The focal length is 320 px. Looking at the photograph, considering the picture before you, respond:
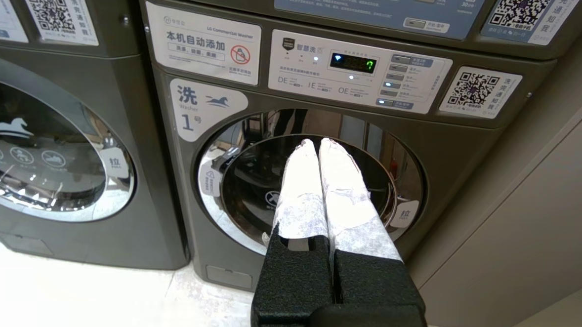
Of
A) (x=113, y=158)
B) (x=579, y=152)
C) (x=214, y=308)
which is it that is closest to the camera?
(x=579, y=152)

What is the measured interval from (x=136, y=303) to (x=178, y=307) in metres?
0.15

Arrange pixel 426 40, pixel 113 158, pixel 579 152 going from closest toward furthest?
pixel 426 40 < pixel 579 152 < pixel 113 158

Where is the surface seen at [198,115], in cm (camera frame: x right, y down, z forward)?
(-18.3, -9.5, 63.7)

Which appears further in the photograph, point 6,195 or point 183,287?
point 183,287

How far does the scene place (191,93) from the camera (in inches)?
23.64

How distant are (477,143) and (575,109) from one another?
6.13 inches

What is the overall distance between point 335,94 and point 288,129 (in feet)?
0.42

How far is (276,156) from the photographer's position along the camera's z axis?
69.7 cm

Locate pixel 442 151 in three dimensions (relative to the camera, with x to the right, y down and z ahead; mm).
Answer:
(298, -23, 635)

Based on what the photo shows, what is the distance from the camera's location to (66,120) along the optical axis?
0.71 metres

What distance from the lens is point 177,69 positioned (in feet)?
1.87

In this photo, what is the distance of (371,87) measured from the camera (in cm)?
53.8

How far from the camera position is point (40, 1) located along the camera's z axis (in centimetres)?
52.3

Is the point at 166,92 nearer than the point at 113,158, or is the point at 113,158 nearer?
the point at 166,92

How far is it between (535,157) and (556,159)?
0.111 feet

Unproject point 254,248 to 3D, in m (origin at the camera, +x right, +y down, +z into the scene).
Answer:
(-0.106, 0.248, 0.941)

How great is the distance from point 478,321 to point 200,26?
4.099ft

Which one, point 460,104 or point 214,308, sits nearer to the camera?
point 460,104

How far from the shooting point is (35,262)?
3.853 ft

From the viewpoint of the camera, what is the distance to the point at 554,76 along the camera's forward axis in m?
0.55

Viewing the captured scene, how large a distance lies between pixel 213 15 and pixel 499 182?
66.1 cm

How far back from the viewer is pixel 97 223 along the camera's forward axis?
97.6 cm
